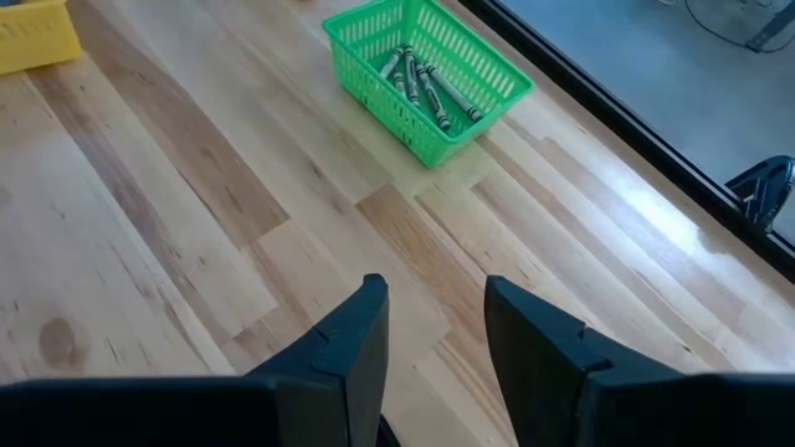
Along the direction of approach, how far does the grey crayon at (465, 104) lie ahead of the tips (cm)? The grey crayon at (465, 104): 30 centimetres.
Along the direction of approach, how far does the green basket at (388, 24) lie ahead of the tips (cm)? The green basket at (388, 24): 32 centimetres.
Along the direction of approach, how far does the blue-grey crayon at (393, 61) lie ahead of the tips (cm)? The blue-grey crayon at (393, 61): 32 centimetres.
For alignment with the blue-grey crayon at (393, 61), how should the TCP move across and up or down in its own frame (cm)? Move the gripper 2 centimetres left and 7 centimetres up.
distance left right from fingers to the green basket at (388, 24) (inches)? Probably 1 inch to the left.
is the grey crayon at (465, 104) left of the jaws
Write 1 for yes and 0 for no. 0
